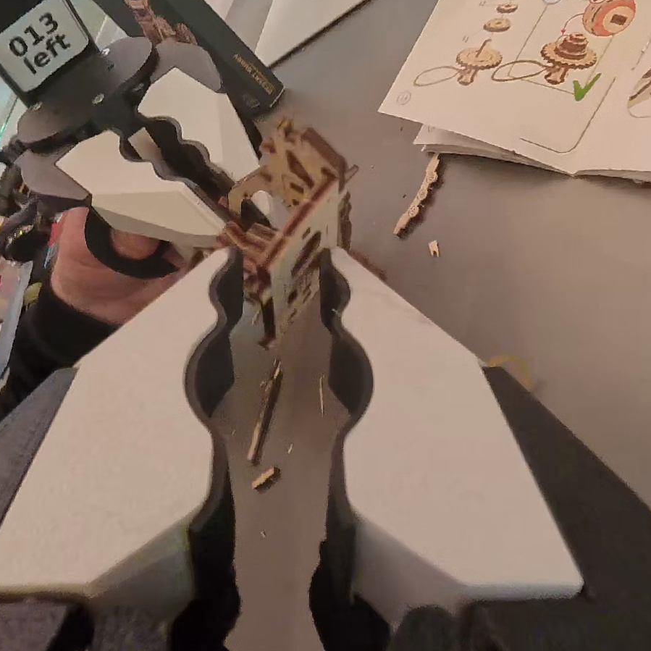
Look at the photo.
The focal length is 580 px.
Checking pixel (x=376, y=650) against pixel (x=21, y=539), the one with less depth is pixel (x=21, y=539).
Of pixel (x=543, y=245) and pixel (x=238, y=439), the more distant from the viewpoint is pixel (x=238, y=439).
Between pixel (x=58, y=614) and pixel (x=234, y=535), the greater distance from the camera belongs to pixel (x=234, y=535).
